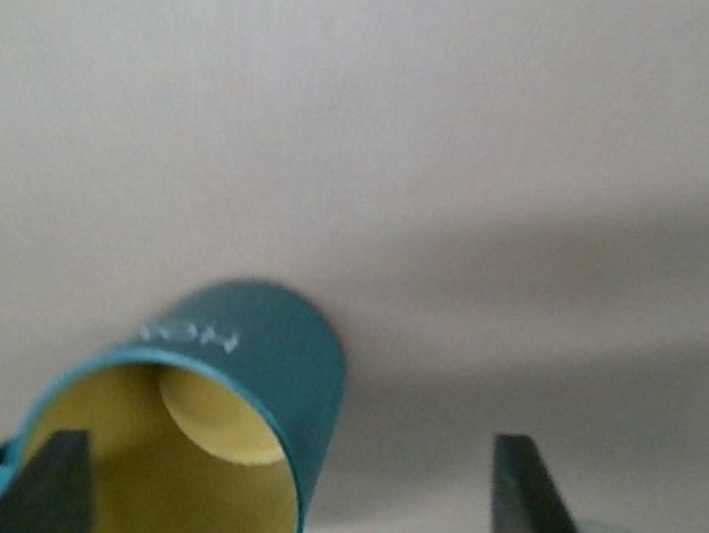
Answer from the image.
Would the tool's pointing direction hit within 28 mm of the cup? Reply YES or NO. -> NO
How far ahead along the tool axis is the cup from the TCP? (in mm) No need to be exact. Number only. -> 122
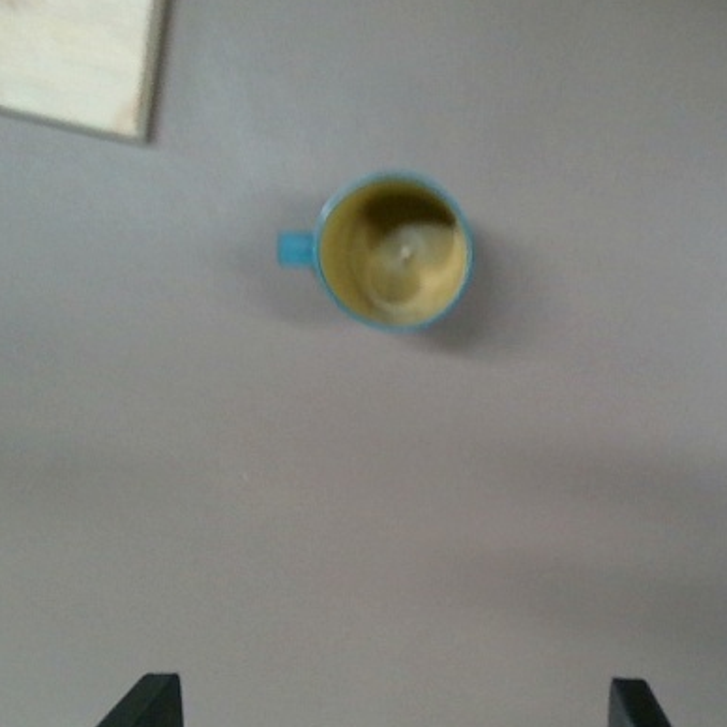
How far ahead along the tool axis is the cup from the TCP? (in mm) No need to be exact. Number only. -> 325
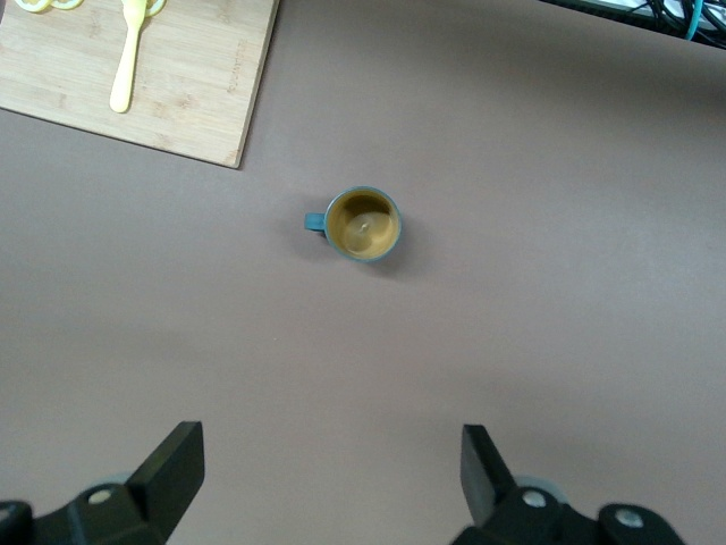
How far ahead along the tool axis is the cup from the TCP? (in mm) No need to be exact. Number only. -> 416
